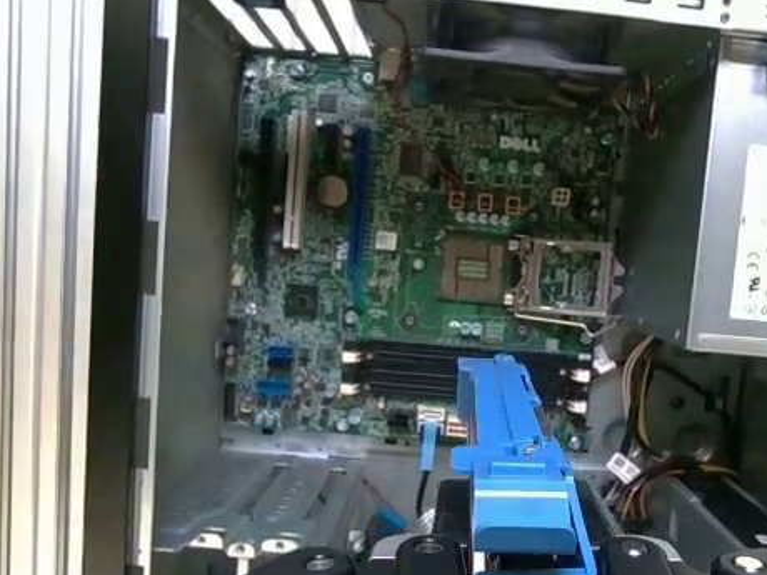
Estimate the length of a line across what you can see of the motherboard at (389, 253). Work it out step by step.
True size ≈ 24.7 cm
Edges: (234, 240), (615, 272)
Size in the image = √((615 − 234)² + (272 − 240)²) = 382 px
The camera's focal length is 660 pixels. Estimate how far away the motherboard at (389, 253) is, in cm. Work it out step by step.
Distance from the camera = focal length × true size / size in the image = 660 × 24.7 / 382 = 42.7 cm
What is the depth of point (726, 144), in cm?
29.2
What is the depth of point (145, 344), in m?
0.283
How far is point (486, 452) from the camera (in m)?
0.157
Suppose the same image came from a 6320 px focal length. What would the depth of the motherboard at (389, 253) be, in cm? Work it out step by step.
Distance from the camera = focal length × true size / size in the image = 6320 × 24.7 / 382 = 408.6 cm
